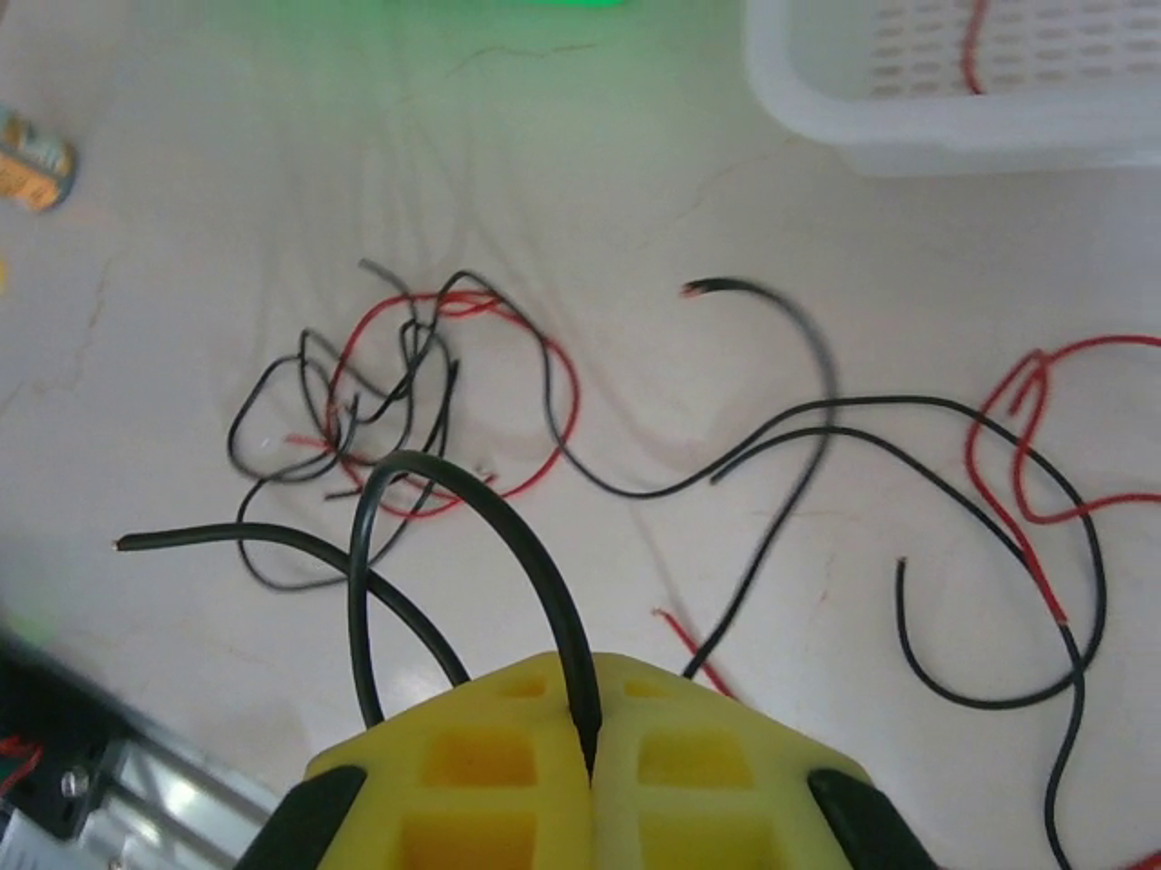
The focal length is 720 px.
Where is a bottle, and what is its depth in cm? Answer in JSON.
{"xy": [39, 162], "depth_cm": 44.8}
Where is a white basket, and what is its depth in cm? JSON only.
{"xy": [860, 77], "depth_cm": 31.8}
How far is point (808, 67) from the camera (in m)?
0.23
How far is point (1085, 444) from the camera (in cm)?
27.7
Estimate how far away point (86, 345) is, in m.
0.45
